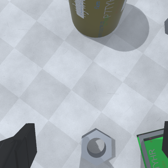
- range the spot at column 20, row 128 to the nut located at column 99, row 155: 11.6 cm
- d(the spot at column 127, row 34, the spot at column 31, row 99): 17.3 cm
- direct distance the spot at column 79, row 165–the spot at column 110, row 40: 18.5 cm
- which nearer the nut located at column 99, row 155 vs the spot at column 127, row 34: the nut located at column 99, row 155
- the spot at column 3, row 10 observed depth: 26.6 cm
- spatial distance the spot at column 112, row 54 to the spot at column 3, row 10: 18.3 cm
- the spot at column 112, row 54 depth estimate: 25.3 cm
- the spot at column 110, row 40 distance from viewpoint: 25.6 cm
